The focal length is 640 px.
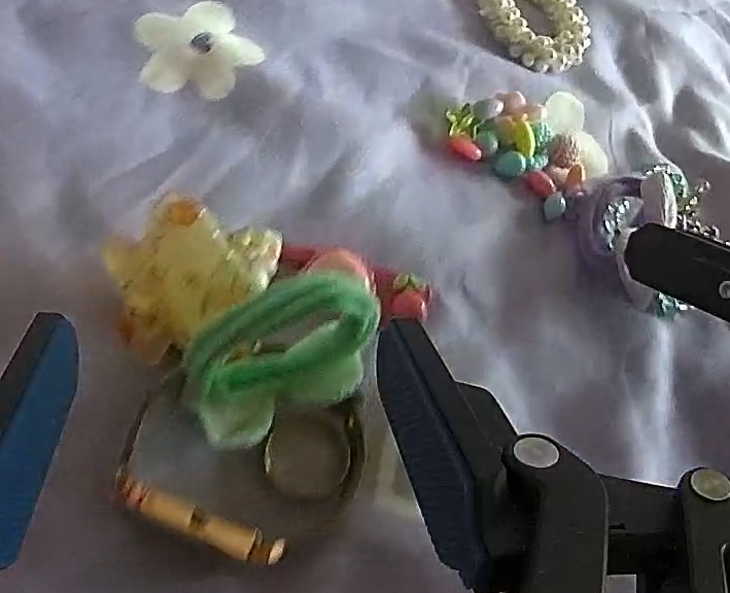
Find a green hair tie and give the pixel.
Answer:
(280,346)

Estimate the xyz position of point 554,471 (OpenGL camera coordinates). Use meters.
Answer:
(0.026, -0.024, -0.082)

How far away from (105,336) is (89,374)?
1.1cm

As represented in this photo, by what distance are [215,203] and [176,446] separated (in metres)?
0.070

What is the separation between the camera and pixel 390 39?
222 mm

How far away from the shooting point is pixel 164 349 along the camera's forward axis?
153 millimetres

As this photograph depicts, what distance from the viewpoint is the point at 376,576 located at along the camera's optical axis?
14.9 cm

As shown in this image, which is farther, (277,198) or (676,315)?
(676,315)

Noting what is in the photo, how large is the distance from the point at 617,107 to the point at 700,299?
118mm

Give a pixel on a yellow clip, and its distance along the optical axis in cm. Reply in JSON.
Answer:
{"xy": [185, 279], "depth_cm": 14.4}

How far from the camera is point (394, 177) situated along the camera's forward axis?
0.662ft

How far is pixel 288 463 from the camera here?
0.158 meters

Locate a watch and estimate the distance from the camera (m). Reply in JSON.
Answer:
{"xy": [245, 477], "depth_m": 0.154}

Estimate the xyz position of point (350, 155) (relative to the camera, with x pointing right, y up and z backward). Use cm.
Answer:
(-0.4, 4.4, -19.8)

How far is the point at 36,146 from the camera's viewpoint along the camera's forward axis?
163mm

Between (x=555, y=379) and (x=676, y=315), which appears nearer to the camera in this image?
(x=555, y=379)

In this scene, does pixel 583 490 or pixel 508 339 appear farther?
pixel 508 339

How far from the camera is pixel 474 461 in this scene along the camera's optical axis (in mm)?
85

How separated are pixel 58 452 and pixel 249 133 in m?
0.109

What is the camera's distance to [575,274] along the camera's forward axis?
0.707 feet
